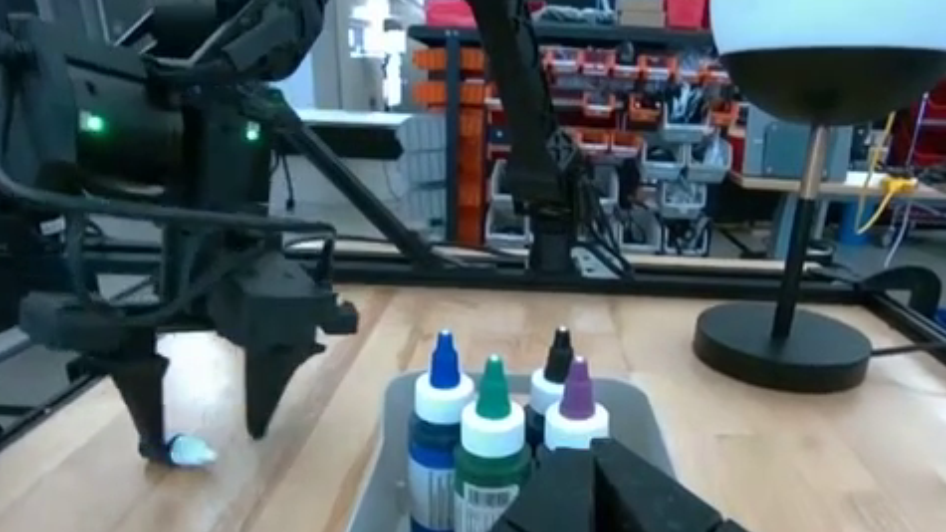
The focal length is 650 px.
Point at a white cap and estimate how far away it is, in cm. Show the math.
Location: (490, 435)
Edge pixels: (461, 429), (524, 429)
Size in pixels = 524 - 461 = 63 px
Physical size ≈ 2.7 cm
Distance from the camera = focal length · physical size / size in pixels = 650 · 2.7 / 63 = 27.9 cm
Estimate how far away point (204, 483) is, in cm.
38.3
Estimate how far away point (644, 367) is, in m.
0.56
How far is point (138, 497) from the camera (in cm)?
36.8
